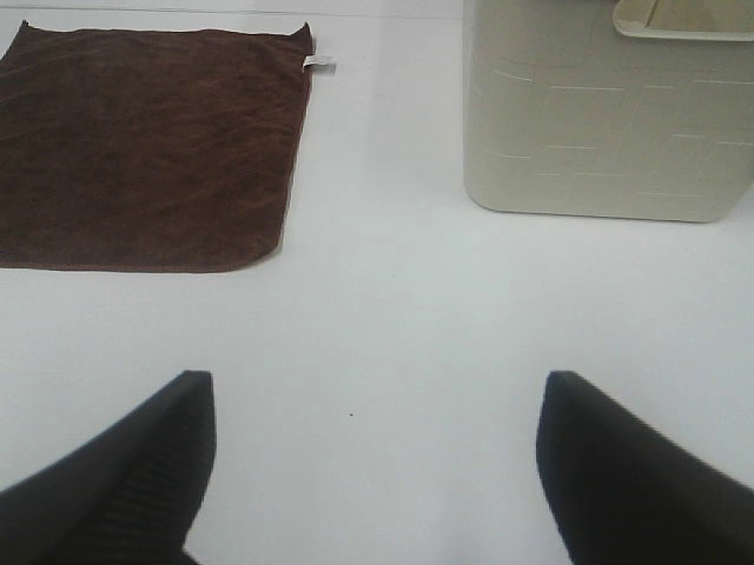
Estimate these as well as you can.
> Identify whether the beige plastic bin seen at (601, 131) is left or right of the gripper in the image.
right
> how much further does the gripper need to advance to be level with the beige plastic bin seen at (601, 131)
[mm]
~254 mm
